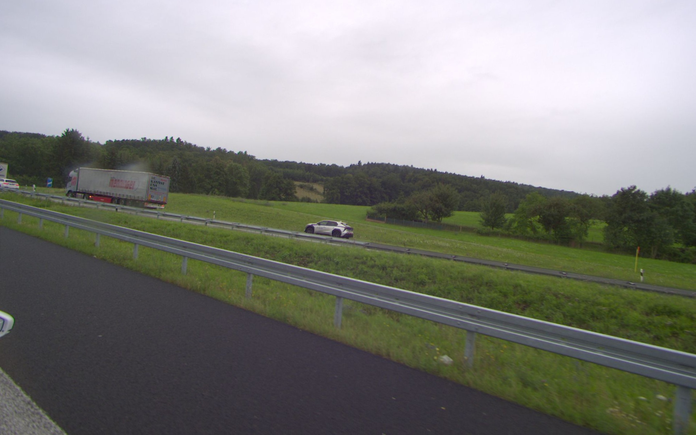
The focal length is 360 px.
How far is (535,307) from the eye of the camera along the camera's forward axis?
7.28 metres

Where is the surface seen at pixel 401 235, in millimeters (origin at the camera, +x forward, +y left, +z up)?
(39472, -5665, -818)

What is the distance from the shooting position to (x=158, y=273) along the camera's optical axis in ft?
25.0

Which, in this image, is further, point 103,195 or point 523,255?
point 103,195

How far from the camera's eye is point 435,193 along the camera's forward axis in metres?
56.9

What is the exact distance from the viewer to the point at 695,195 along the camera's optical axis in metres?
59.6

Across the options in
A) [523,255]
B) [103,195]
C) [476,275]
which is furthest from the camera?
[103,195]

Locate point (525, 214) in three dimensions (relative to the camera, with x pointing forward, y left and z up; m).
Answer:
(56.25, -27.69, 1.91)

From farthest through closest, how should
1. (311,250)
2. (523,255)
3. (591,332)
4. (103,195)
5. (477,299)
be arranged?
(103,195) > (523,255) > (311,250) > (477,299) > (591,332)

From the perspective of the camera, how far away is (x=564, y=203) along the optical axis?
54480mm

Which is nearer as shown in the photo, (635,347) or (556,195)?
(635,347)

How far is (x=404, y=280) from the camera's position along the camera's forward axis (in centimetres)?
880

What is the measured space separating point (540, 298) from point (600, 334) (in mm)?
1243

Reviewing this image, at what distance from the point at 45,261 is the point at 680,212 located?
72118 mm

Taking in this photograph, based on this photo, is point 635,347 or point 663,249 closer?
point 635,347

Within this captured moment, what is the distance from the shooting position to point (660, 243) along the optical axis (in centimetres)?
5089

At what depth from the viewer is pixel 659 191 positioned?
56.3 m

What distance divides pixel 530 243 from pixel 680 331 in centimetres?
4680

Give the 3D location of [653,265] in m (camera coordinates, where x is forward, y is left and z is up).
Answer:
(38.88, -33.07, -4.05)

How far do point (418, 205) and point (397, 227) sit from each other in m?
7.23

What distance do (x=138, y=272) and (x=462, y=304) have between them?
693 cm

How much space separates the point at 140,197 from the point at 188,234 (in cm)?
3131

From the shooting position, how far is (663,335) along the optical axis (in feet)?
20.3
